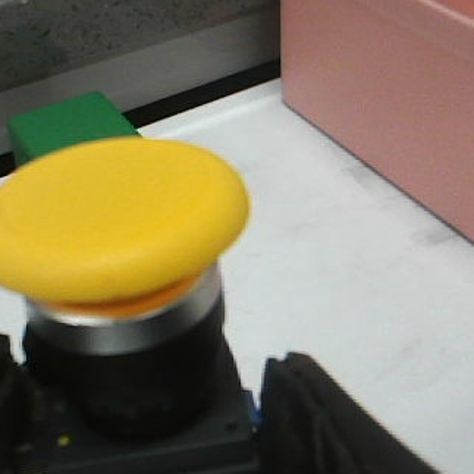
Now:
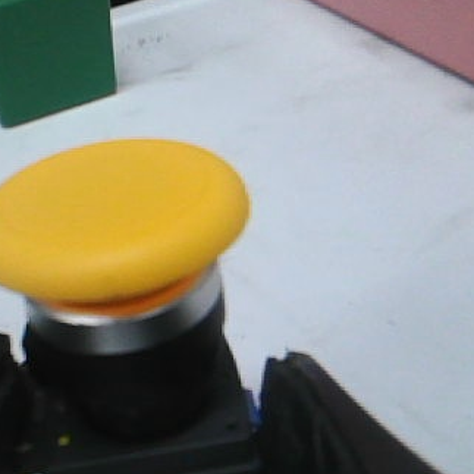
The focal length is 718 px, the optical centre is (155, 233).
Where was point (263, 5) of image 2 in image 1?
[271, 125]
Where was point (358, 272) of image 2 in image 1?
hidden
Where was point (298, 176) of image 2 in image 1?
[289, 304]
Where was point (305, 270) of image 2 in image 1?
hidden
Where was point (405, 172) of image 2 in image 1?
[374, 302]
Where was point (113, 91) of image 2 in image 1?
hidden
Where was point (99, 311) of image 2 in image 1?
moved
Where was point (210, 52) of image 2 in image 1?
hidden
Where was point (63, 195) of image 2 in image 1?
moved
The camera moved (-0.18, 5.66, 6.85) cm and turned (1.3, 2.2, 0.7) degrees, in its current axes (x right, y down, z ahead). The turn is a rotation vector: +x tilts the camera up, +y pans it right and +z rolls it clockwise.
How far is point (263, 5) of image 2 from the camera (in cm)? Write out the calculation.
Same point in image 1: (271, 125)
Lens distortion: small
With the camera's turn undone = (271, 125) rotated by (-1.3, -2.2, -0.7) degrees = (241, 141)
Shift in y = 141 - 5 = 136 px
Pixels from centre = 141 - 233 = -92 px
Depth = (focal length * move down - pixels from centre * move ahead) / shift = (718 * 5.66 - (-92) * 6.85) / 136 = (4063.88 - (-630.2)) / 136 = 4694.08 / 136 = 34.5 cm
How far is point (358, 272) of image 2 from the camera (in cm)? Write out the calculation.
Same point in image 1: hidden, so can't triangulate
Estimated depth ≈ 20.9 cm
